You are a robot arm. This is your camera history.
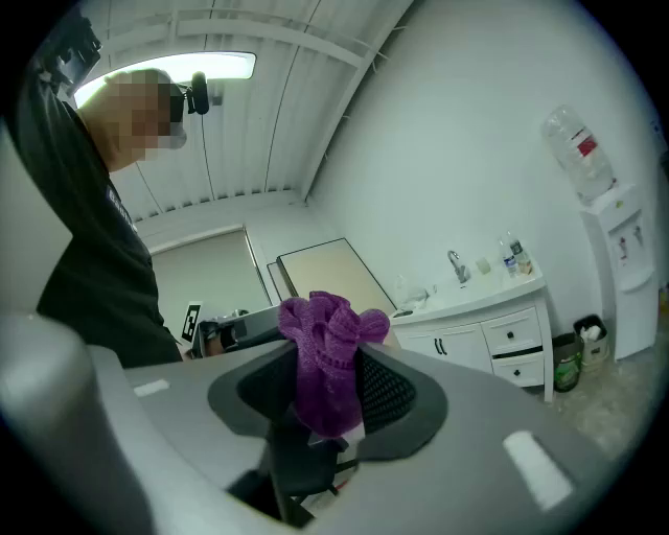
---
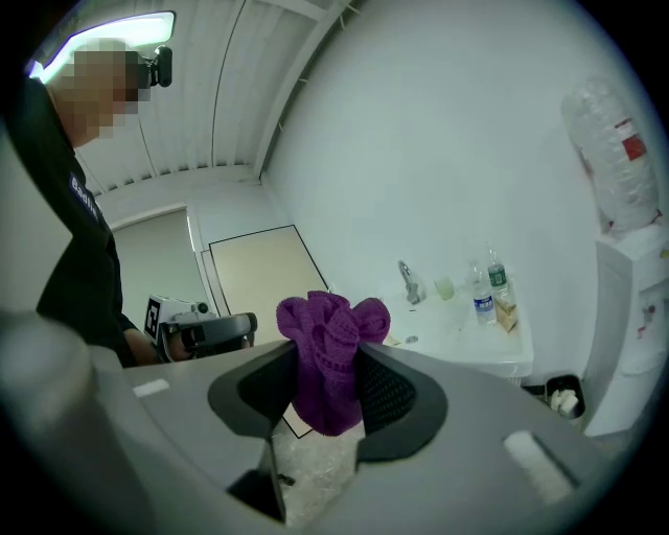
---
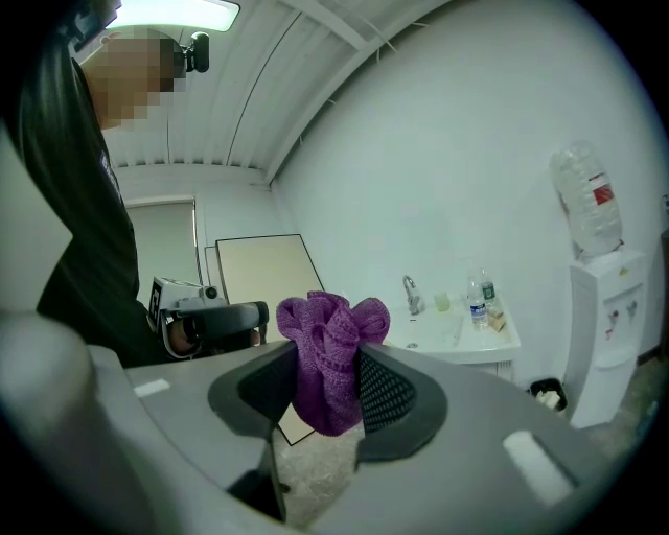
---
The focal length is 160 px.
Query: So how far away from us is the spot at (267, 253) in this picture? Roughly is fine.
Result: 1.5 m.
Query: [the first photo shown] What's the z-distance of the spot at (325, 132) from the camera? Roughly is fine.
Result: 1.5 m.
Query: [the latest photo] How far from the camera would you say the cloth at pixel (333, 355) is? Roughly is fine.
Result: 0.1 m.
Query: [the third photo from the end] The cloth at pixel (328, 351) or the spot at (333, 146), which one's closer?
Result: The cloth at pixel (328, 351).
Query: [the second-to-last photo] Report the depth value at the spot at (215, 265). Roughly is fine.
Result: 1.2 m.
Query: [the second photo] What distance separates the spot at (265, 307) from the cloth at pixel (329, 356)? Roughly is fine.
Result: 1.3 m.
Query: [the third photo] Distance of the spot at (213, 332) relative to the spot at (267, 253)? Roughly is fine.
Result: 1.5 m.
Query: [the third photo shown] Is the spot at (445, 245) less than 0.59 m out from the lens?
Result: No.
